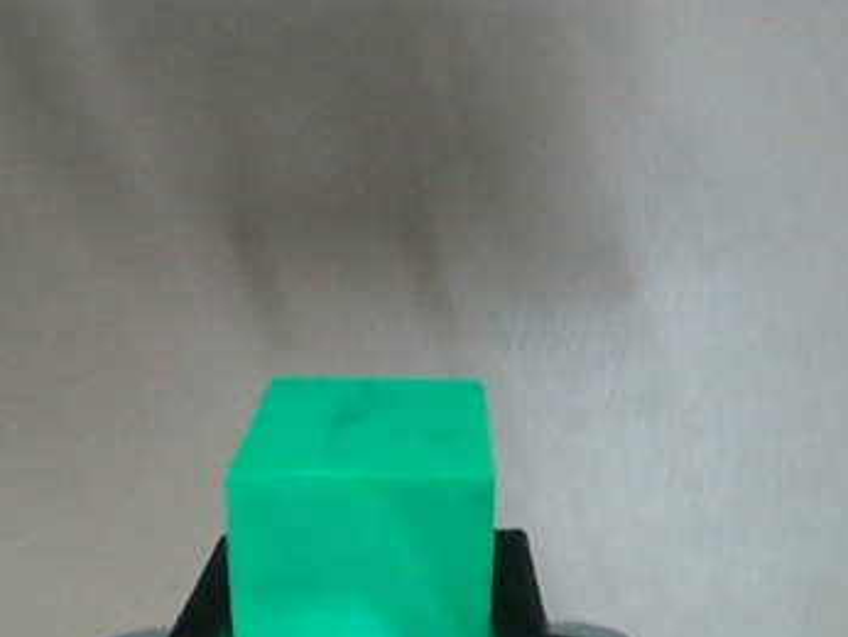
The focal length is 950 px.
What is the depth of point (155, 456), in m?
0.26
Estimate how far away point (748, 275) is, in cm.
23.5
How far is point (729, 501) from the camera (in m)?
0.24
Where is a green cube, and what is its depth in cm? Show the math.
Pixel: (361, 478)
Endpoints: (229, 541), (491, 541)
Size in pixels = 491 − 229 = 262 px
True size ≈ 3.4 cm
Depth = focal length × true size ÷ size in pixels = 950 × 3.4 ÷ 262 = 12.3 cm
